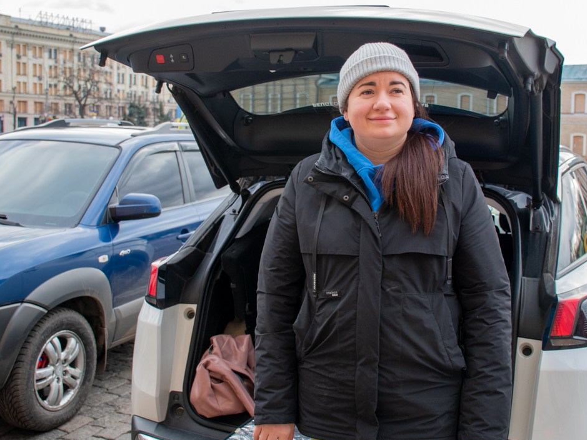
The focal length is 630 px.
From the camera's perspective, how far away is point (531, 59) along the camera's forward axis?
6.63 ft

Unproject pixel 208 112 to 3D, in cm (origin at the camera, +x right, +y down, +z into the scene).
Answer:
(-41, -53, 306)

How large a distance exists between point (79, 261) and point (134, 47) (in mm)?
2060

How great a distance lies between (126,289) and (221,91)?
6.70 feet

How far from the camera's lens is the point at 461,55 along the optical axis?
84.3 inches

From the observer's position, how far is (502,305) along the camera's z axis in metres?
1.73

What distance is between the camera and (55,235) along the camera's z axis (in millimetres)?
4073

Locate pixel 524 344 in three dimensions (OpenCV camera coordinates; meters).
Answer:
(0.82, 0.44, 2.21)

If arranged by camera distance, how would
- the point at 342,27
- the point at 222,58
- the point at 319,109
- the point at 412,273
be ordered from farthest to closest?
the point at 319,109 → the point at 222,58 → the point at 342,27 → the point at 412,273

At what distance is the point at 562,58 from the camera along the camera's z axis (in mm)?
2213

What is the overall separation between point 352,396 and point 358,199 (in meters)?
0.54

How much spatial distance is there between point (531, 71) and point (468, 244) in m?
0.71

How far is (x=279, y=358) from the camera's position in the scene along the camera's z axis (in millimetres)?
1835

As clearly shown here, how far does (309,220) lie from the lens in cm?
177

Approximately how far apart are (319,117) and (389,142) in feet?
4.15

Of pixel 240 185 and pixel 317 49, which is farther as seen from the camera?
pixel 240 185

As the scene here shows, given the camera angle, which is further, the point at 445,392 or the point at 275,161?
the point at 275,161

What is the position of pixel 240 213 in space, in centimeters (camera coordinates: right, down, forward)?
(-26, -3, 315)

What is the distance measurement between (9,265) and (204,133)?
1.44 m

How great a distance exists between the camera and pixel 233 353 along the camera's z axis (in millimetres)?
2982

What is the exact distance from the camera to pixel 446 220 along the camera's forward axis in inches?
67.7

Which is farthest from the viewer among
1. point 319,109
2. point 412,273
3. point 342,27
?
point 319,109

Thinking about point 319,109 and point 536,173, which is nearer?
point 536,173
